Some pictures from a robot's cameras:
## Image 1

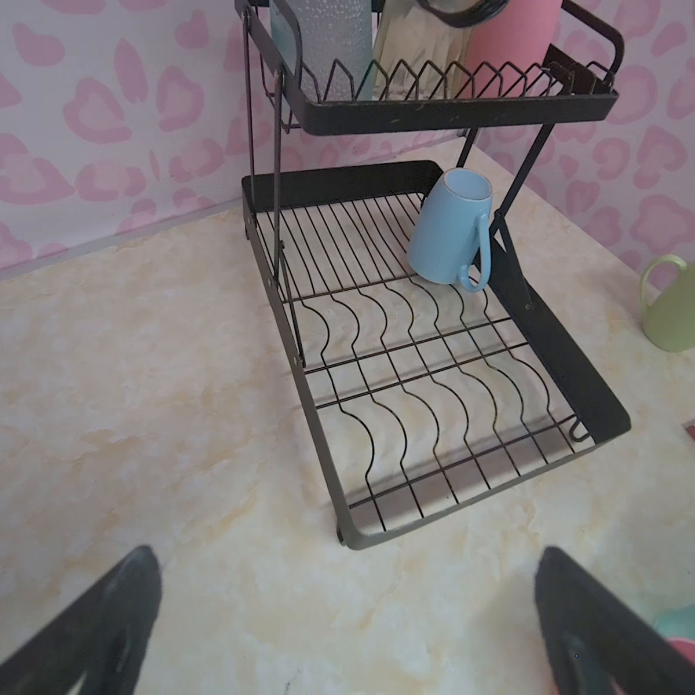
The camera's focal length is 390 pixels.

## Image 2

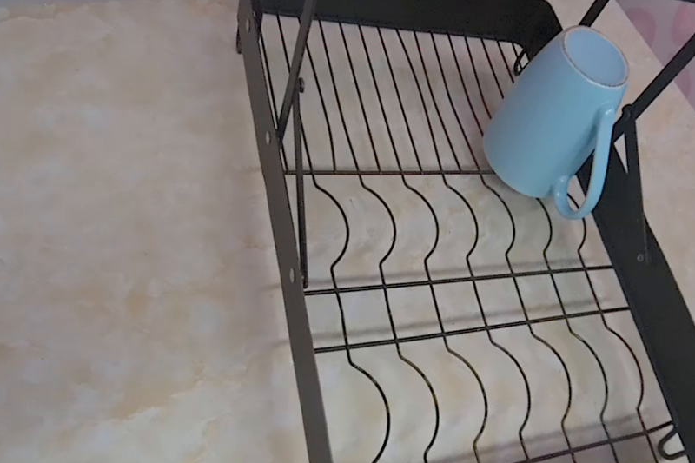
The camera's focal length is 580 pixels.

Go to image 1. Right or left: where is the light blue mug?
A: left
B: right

B

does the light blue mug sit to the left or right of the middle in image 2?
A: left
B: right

B

